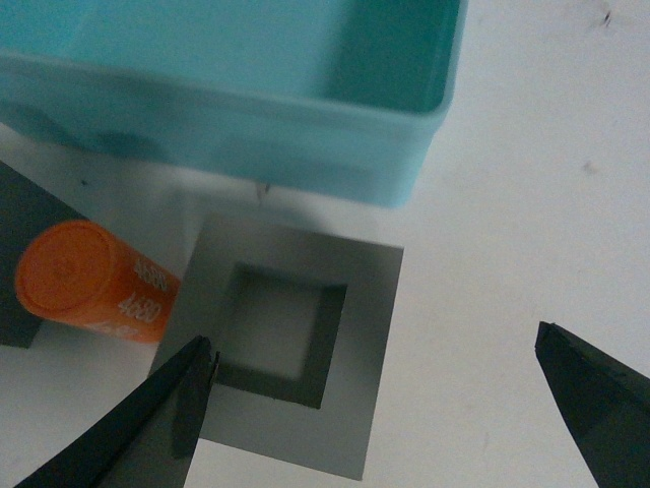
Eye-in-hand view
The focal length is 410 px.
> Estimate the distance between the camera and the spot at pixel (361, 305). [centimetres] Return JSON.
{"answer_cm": 15.6}
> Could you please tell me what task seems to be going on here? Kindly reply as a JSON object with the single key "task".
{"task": "The gripper seems to be positioned above a tabletop to pick up or place objects, though nothing is clearly being held yet."}
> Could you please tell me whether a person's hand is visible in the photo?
No, there isn't one visible.
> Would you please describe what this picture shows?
A gripper's dark fingers reach over a pale, lightly marked surface holding a teal bin, an orange cylinder with pale lettering, and a grey square piece with a square recess, with another dark grey object at the left edge.
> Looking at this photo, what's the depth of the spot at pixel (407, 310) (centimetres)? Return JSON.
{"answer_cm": 23.8}
